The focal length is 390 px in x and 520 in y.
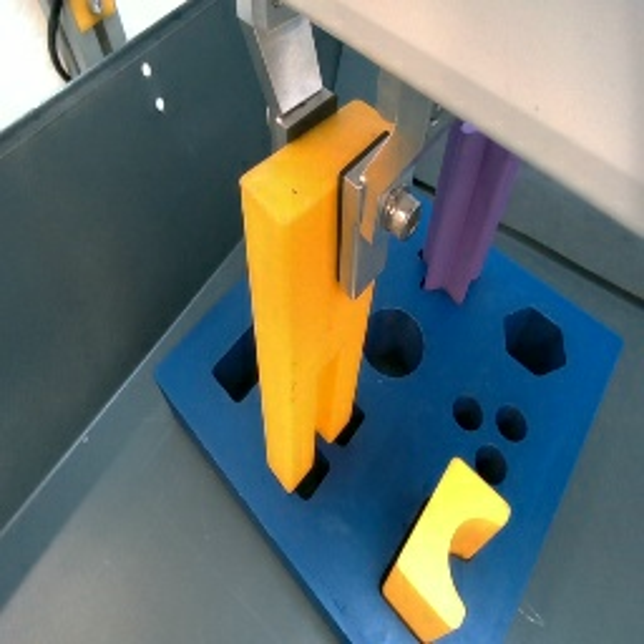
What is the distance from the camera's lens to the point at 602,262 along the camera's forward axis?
34.3 cm

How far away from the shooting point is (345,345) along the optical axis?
7.02 inches

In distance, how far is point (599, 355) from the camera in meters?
0.261

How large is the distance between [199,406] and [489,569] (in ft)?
0.592

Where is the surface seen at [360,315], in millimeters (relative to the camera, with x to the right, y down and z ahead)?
(20, -2, 174)

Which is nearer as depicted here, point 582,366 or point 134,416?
point 582,366

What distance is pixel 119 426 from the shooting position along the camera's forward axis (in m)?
0.297

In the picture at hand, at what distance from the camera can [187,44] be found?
0.968 ft

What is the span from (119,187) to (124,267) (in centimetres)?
4.5

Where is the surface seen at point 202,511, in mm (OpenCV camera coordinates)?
(-77, 98, 268)

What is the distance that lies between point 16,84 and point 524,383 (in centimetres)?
40.4

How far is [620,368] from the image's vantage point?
31.3 centimetres

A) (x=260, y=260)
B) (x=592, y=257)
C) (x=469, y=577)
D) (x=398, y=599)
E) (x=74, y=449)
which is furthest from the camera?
(x=592, y=257)

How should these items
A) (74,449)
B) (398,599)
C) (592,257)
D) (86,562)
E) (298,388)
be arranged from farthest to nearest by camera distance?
(592,257) → (74,449) → (86,562) → (398,599) → (298,388)

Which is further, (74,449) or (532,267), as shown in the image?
(532,267)

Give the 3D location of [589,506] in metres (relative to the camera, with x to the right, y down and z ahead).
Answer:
(0.188, 0.095, 0.266)

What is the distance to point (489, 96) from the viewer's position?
6.9cm

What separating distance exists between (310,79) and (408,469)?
0.171m

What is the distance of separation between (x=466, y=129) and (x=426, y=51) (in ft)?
0.504

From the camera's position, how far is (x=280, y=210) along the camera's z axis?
112 millimetres

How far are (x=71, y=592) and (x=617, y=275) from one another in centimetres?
45.8

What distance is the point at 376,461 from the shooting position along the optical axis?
232mm
